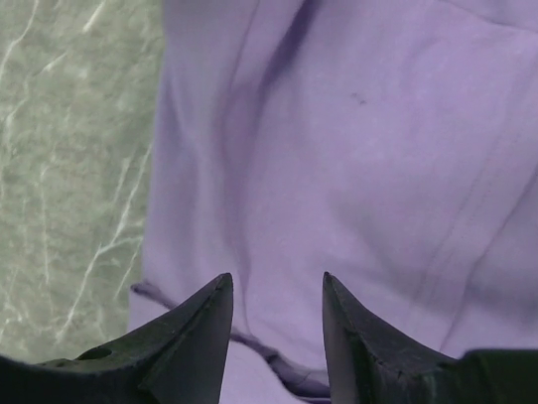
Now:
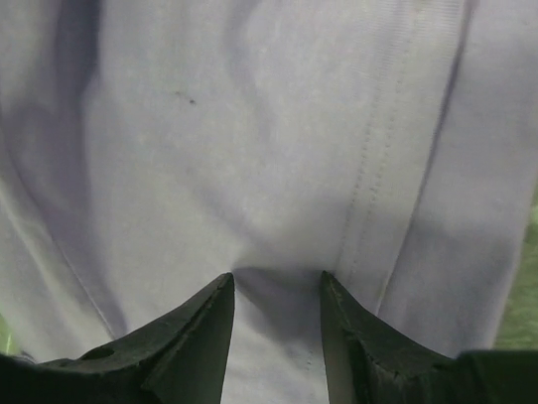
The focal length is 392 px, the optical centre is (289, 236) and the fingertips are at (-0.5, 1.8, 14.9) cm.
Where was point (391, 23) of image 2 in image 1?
[528, 71]
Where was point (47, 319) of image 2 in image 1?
[183, 257]
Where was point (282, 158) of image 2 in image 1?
[421, 152]
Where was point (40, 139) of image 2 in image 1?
[242, 109]
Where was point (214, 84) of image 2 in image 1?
[386, 93]
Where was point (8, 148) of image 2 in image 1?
[224, 113]
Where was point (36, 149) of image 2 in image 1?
[237, 115]
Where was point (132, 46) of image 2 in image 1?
[329, 57]
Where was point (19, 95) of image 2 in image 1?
[245, 78]
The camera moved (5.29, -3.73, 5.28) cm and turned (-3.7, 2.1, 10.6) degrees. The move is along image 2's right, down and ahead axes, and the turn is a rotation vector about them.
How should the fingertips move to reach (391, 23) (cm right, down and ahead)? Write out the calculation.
In image 1: (528, 71)
Lens distortion: small
Without the rotation = (528, 71) rotated by (3.7, -2.1, -10.6) degrees = (479, 3)
Shift in x = 479 - 391 = 88 px
Pixels from centre = 479 - 289 = 190 px
Depth = (focal length × move right - pixels from centre × move ahead) / shift = (392 × 5.29 - 190 × 5.28) / 88 = (2073.68 - 1003.2) / 88 = 1070.48 / 88 = 12.2 cm
Right of the camera = (x - centre x) × depth / focal length = (391 - 289) × 12.2 / 392 = 3.2 cm
Down from the camera = (y - centre y) × depth / focal length = (23 - 236) × 12.2 / 392 = -6.6 cm
From the fingertips = (right, down, depth) - fingertips = (3.2, -6.6, 12.2) - (-0.5, 1.8, 14.9) = (3.7, -8.4, -2.7) cm
Would closing now pinch that exact spot? no
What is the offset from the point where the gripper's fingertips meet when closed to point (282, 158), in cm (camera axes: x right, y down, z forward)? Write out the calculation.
In image 1: (421, 152)
Lens distortion: small
Without the rotation = (421, 152) rotated by (3.7, -2.1, -10.6) degrees = (387, 104)
Shift in x = 387 - 282 = 105 px
Pixels from centre = 387 - 289 = 98 px
Depth = (focal length × move right - pixels from centre × move ahead) / shift = (392 × 5.29 - 98 × 5.28) / 105 = (2073.68 - 517.44) / 105 = 1556.24 / 105 = 14.8 cm
Right of the camera = (x - centre x) × depth / focal length = (282 - 289) × 14.8 / 392 = -0.3 cm
Down from the camera = (y - centre y) × depth / focal length = (158 - 236) × 14.8 / 392 = -2.9 cm
From the fingertips = (right, down, depth) - fingertips = (-0.3, -2.9, 14.8) - (-0.5, 1.8, 14.9) = (0.2, -4.7, -0.1) cm
Would closing now pinch that exact spot? no
